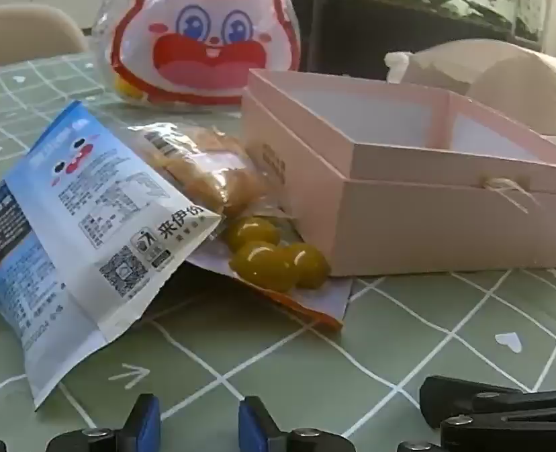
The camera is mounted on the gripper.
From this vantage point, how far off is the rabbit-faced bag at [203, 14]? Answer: around 45.7 cm
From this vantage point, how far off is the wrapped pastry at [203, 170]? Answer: around 23.9 cm
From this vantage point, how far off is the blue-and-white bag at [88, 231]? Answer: around 17.7 cm
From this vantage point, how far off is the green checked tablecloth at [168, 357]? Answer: around 18.4 cm
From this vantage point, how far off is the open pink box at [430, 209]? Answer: around 24.3 cm
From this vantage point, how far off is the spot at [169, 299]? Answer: around 21.7 cm
